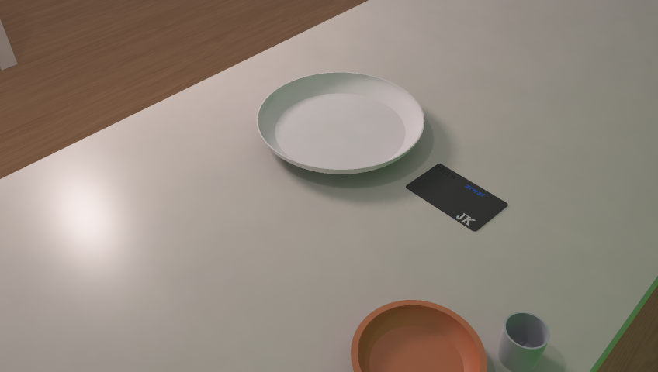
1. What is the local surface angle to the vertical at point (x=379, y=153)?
90°
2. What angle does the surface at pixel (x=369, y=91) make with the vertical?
57°
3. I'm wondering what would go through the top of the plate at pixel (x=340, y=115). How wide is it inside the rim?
18 cm
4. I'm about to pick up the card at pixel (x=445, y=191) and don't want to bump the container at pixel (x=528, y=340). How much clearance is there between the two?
12 cm
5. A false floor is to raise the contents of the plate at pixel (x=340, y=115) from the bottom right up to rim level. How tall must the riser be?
2 cm
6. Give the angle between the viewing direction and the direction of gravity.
48°
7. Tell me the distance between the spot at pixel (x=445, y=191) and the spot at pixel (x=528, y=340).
18 cm
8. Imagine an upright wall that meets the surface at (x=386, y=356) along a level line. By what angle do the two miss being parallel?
90°
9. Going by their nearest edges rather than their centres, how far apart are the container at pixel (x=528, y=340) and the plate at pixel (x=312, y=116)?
20 cm
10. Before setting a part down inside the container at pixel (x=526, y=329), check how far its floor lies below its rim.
3 cm
